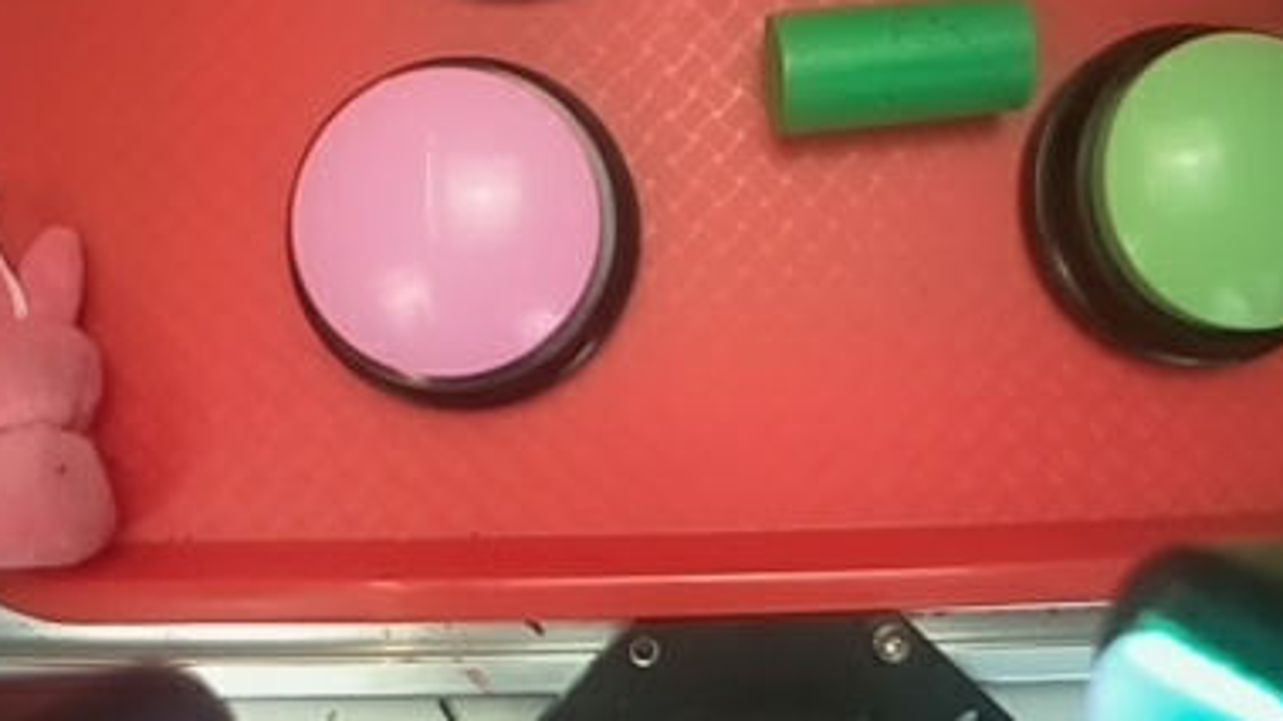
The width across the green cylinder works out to 2.9 cm.
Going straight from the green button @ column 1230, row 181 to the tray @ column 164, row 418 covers 26.5 cm.
